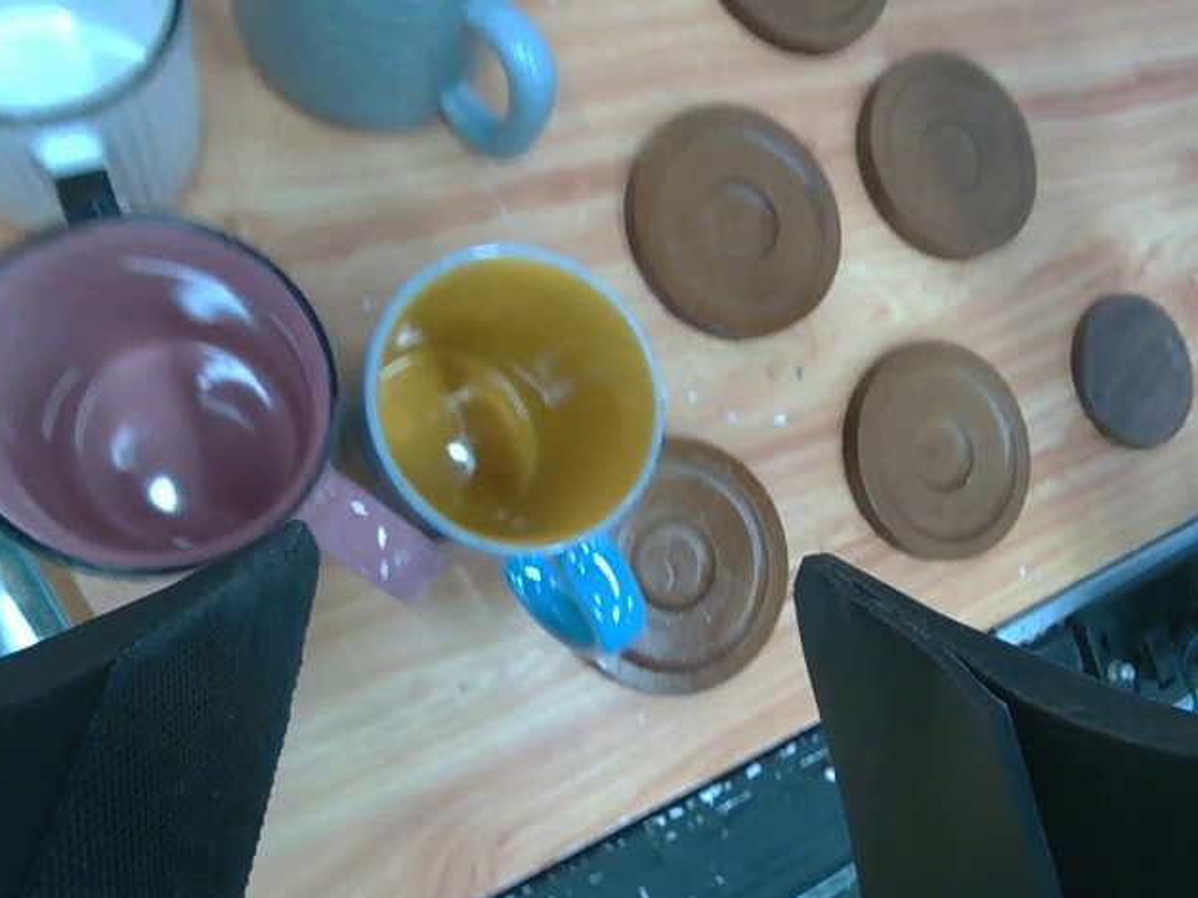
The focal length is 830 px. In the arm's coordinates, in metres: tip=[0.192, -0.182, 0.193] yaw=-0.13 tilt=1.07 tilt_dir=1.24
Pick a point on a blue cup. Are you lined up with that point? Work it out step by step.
Blue cup: pixel (513, 390)
Going straight down, the gripper lands at: (398, 581)
Gap right in the image ≈ 0.040 m
Gap up in the image ≈ 0.076 m
Image right, in the arm's axes = (cos(yaw), sin(yaw)) = (cos(-0.13), sin(-0.13)) = (0.992, -0.130)
Image up, in the arm's axes = (-sin(yaw), cos(yaw)) = (0.130, 0.992)
Move = gap right × image right + gap up × image up = 0.040 × (0.992, -0.130) + 0.076 × (0.130, 0.992) = (0.050, 0.070) m
New position = tip + move = (0.192, -0.182) + (0.050, 0.070) = (0.242, -0.112) m
Distance to move = √(0.050² + 0.070²) = 0.086 m
Lined up (within 0.02 m)? 0.086 ≥ 0.02, so no
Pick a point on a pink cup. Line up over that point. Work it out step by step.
Pink cup: pixel (136, 367)
Going straight down, the gripper lands at: (398, 581)
Gap right in the image ≈ -0.098 m
Gap up in the image ≈ 0.073 m
Image right, in the arm's axes = (cos(yaw), sin(yaw)) = (cos(-0.13), sin(-0.13)) = (0.992, -0.130)
Image up, in the arm's axes = (-sin(yaw), cos(yaw)) = (0.130, 0.992)
Move = gap right × image right + gap up × image up = -0.098 × (0.992, -0.130) + 0.073 × (0.130, 0.992) = (-0.088, 0.085) m
New position = tip + move = (0.192, -0.182) + (-0.088, 0.085) = (0.104, -0.097) m
Distance to move = √((-0.088)² + 0.085²) = 0.122 m
Lined up already (within 0.02 m)? 0.122 ≥ 0.02, so no
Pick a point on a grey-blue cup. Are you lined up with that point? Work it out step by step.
Grey-blue cup: pixel (367, 62)
Going straight down, the gripper lands at: (398, 581)
Gap right in the image ≈ -0.029 m
Gap up in the image ≈ 0.180 m
Image right, in the arm's axes = (cos(yaw), sin(yaw)) = (cos(-0.13), sin(-0.13)) = (0.992, -0.130)
Image up, in the arm's axes = (-sin(yaw), cos(yaw)) = (0.130, 0.992)
Move = gap right × image right + gap up × image up = -0.029 × (0.992, -0.130) + 0.180 × (0.130, 0.992) = (-0.005, 0.182) m
New position = tip + move = (0.192, -0.182) + (-0.005, 0.182) = (0.187, 0.000) m
Distance to move = √((-0.005)² + 0.182²) = 0.182 m
Lined up (within 0.02 m)? 0.182 ≥ 0.02, so no
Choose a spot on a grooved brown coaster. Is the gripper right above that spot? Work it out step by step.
Grooved brown coaster: pixel (732, 228)
Going straight down, the gripper lands at: (398, 581)
Gap right in the image ≈ 0.143 m
Gap up in the image ≈ 0.165 m
Image right, in the arm's axes = (cos(yaw), sin(yaw)) = (cos(-0.13), sin(-0.13)) = (0.992, -0.130)
Image up, in the arm's axes = (-sin(yaw), cos(yaw)) = (0.130, 0.992)
Move = gap right × image right + gap up × image up = 0.143 × (0.992, -0.130) + 0.165 × (0.130, 0.992) = (0.163, 0.145) m
New position = tip + move = (0.192, -0.182) + (0.163, 0.145) = (0.355, -0.037) m
Distance to move = √(0.163² + 0.145²) = 0.218 m
Lined up (within 0.02 m)? 0.218 ≥ 0.02, so no
